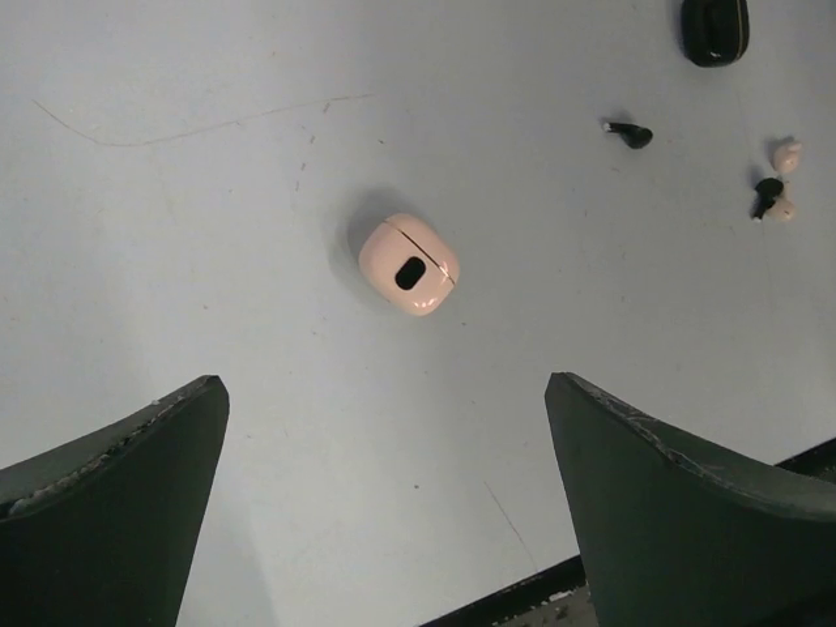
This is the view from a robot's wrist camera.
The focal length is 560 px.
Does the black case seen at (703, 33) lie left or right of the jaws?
Right.
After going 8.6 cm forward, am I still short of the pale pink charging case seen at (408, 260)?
Yes.
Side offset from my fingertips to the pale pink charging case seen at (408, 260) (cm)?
1.1 cm to the right.
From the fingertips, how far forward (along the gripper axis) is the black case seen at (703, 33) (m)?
0.294 m.
